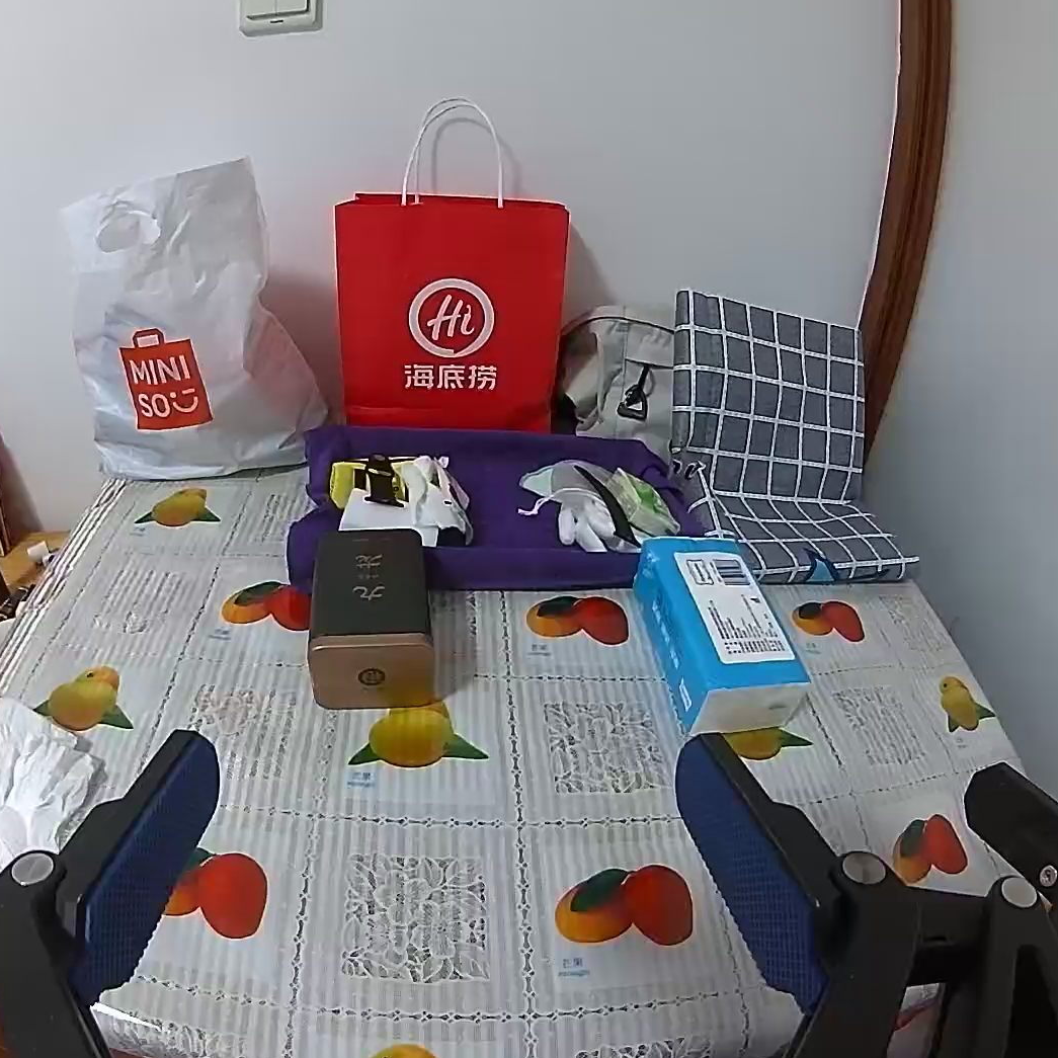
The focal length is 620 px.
Please tell me whether the blue-checked folded cloth located at [772, 431] or the fruit-print tablecloth located at [416, 908] is farther from the camera.
Answer: blue-checked folded cloth
I need to know which is nearer the camera, the dark gold-ended box located at [373, 621] or the white Miniso bag located at [175, 340].
Answer: dark gold-ended box
I'm trying to tell which is farther from the camera, the purple cloth located at [540, 563] or the blue tissue pack located at [720, 629].
Answer: purple cloth
distance from camera to the red paper bag located at [452, 311]? (Unit: centimetres) Leave out the unit.
Answer: 58.5
Checking: how far is the fruit-print tablecloth located at [416, 908] from the purple cloth located at [540, 563]? (Unit: centimetres) Leave out the unit.
Answer: 28.6
Could you tell me how long the dark gold-ended box located at [373, 621] is in the real world? (Unit: centimetres) Leave out the unit.
Answer: 13.1
